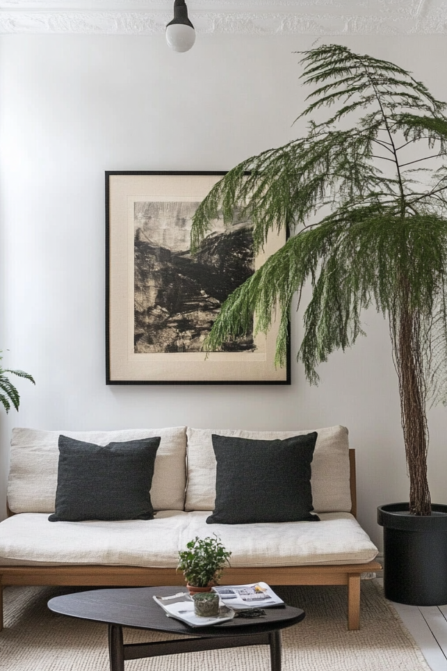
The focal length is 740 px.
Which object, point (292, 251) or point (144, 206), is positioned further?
point (144, 206)

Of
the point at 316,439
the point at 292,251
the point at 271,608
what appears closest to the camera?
the point at 271,608

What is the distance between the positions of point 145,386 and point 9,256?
108 centimetres

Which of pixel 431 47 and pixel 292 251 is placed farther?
pixel 431 47

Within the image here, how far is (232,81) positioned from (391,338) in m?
1.73

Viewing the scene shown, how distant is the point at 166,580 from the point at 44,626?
0.61 metres

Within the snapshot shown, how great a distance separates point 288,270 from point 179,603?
148 cm

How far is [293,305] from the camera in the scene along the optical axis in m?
4.21

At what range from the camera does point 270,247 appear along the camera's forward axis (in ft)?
13.8

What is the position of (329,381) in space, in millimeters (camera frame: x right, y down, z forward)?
(604, 261, 4181)

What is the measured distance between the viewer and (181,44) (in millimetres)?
2859

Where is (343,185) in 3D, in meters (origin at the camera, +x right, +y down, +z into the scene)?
(0.55, -0.68, 3.39)

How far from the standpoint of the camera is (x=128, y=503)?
3.63 metres

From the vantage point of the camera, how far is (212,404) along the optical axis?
421cm

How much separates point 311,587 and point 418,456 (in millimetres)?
934

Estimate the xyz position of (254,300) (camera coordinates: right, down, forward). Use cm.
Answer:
(14, -16, 330)

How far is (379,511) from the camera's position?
356cm

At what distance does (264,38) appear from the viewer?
14.0 feet

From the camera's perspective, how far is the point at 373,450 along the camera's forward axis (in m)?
4.16

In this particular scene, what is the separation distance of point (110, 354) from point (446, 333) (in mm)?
1870

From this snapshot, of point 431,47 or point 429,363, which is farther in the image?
point 431,47

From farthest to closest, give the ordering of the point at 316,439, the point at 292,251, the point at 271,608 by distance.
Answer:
the point at 316,439, the point at 292,251, the point at 271,608

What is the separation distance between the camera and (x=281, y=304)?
3.30 m
